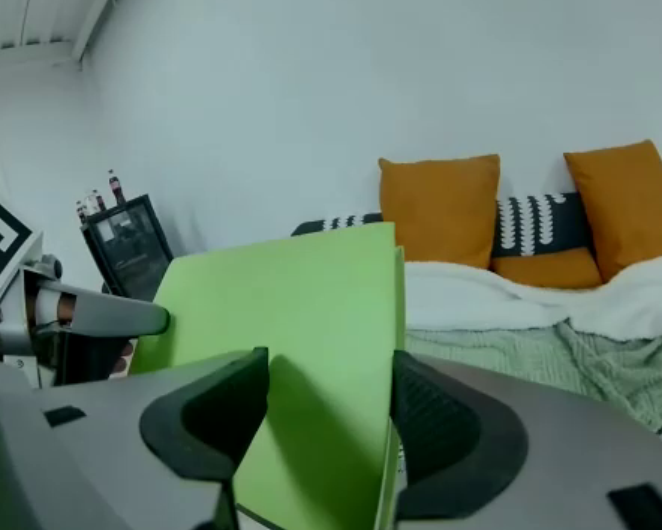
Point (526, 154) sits 21.9 inches from the camera.
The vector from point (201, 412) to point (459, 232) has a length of 25.6 inches.
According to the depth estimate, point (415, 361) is 3.2 inches from the camera.
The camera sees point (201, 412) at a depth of 2.2 inches.
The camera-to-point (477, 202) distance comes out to 21.8 inches.
